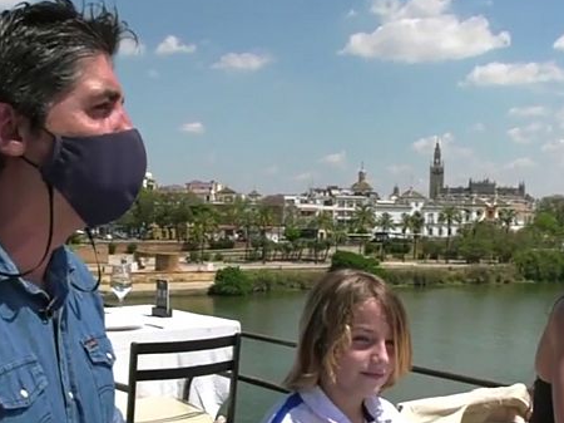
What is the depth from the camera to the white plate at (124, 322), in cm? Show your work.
Edges: (106, 322), (143, 322)
Physical span across the view ≈ 23.3 cm
Span in the image = 143 − 106 = 37 px
Focal length ≈ 760 px
Distance = focal length × physical span / span in the image = 760 × 23.3 / 37 = 478.6 cm
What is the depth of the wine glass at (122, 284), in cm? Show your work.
Edges: (124, 259), (120, 304)
Physical span across the view ≈ 31.7 cm
Span in the image = √((124 − 120)² + (304 − 259)²) = 45 px
Distance = focal length × physical span / span in the image = 760 × 31.7 / 45 = 535.4 cm
